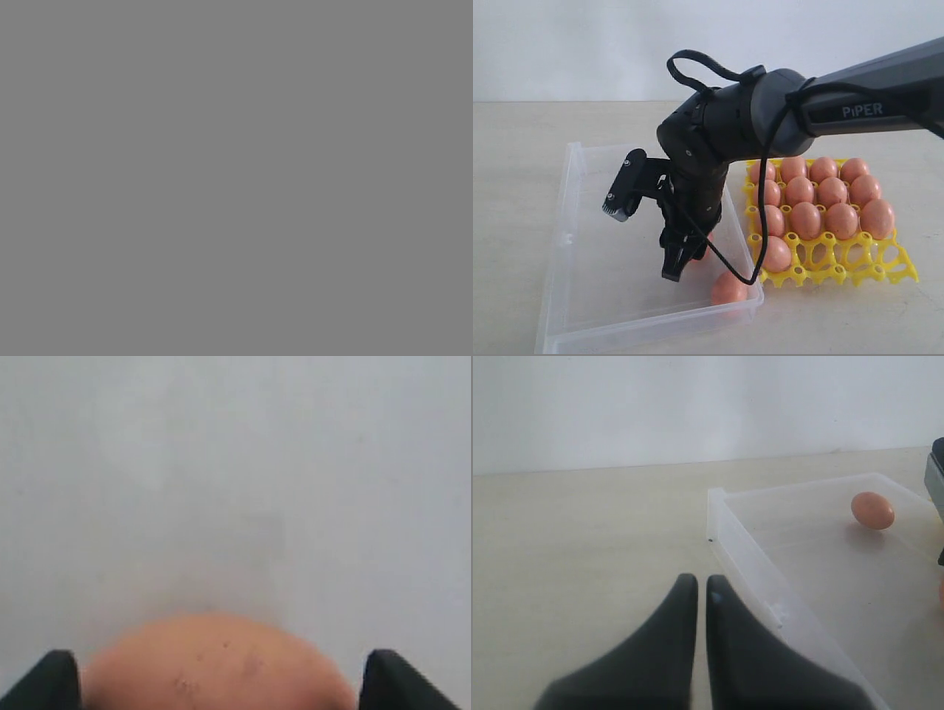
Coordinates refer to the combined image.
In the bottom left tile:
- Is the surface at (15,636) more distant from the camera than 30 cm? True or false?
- false
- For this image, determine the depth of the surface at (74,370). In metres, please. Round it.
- 0.14 m
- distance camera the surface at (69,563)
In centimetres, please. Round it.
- 15 cm
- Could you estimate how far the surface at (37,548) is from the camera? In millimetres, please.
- 146 mm
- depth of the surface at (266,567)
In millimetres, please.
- 161 mm
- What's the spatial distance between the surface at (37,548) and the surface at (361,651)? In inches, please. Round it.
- 3 in
